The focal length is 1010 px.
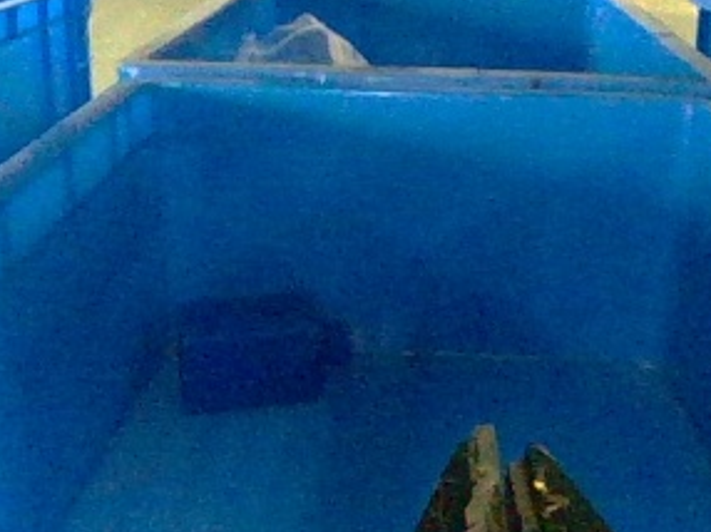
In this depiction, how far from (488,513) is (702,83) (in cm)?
48.9

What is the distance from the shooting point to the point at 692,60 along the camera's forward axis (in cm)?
59.9

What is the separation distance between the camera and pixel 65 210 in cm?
42.0

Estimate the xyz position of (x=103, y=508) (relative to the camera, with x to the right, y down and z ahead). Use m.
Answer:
(-0.110, 0.106, 0.447)

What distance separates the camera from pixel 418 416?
519 mm

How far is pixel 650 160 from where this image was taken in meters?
0.524

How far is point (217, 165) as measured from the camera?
1.809 feet

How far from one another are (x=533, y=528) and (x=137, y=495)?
0.395 m

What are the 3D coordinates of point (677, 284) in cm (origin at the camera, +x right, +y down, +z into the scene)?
(17.1, 1.0, 52.6)

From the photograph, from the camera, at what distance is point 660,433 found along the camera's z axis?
495 mm

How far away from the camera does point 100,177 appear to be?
1.522ft

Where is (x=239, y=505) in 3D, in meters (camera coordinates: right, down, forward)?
(-0.051, 0.108, 0.453)

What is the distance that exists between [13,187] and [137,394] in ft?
0.604

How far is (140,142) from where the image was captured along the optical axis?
1.727 feet

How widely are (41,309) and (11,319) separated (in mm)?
27

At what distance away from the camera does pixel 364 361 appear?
22.40 inches
